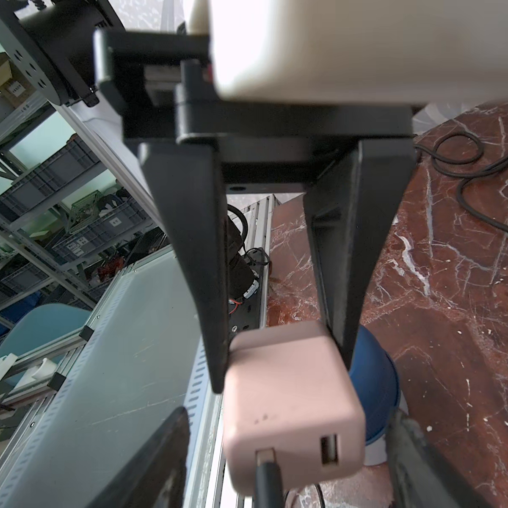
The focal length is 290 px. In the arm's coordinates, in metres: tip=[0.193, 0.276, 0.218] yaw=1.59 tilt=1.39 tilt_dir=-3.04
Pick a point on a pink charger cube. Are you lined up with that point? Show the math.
Pink charger cube: at (283, 396)
Going straight down, the gripper lands at: (287, 418)
Gap right in the image ≈ 0.006 m
Gap up in the image ≈ -0.001 m
Image right, in the arm's axes = (cos(yaw), sin(yaw)) = (cos(1.59), sin(1.59)) = (-0.019, 1.000)
Image up, in the arm's axes = (-sin(yaw), cos(yaw)) = (-1.000, -0.019)
Move = gap right · image right + gap up · image up = 0.006 · (-0.019, 1.000) + (-0.001) · (-1.000, -0.019) = (0.001, 0.006) m
Target = tip + move = (0.193, 0.276) + (0.001, 0.006) = (0.194, 0.282) m
Distance to move = √(0.001² + 0.006²) = 0.006 m
Lined up (within 0.02 m)? 0.006 < 0.02, so yes
